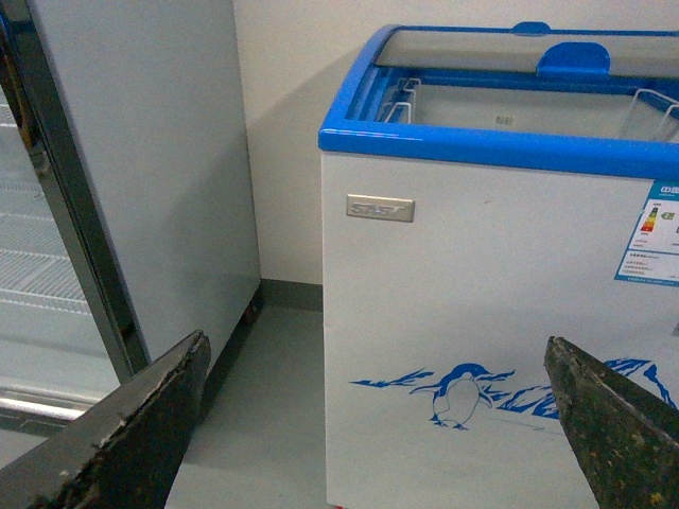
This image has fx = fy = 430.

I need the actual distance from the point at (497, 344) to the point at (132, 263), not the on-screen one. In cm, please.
54.2 cm
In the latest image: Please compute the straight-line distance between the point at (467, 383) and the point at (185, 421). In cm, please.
50.5 cm
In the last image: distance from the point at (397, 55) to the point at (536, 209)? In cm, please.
31.4 cm
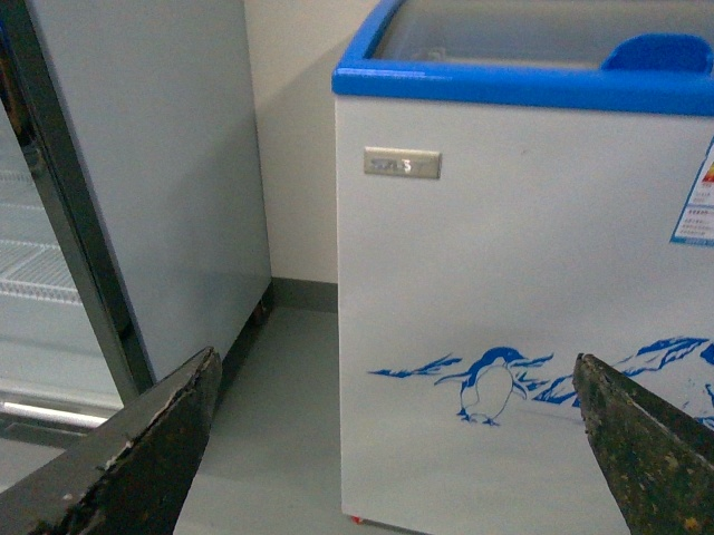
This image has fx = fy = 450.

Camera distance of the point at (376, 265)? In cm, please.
47.1 cm
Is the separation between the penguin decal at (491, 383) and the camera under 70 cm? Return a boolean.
true
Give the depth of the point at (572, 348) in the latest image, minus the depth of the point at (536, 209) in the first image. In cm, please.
7.1 cm
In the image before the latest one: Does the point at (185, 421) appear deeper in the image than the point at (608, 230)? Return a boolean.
false
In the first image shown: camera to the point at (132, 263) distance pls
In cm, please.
65.8 cm
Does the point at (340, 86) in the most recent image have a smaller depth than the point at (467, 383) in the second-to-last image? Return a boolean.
true
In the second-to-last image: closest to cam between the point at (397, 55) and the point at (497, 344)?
the point at (497, 344)
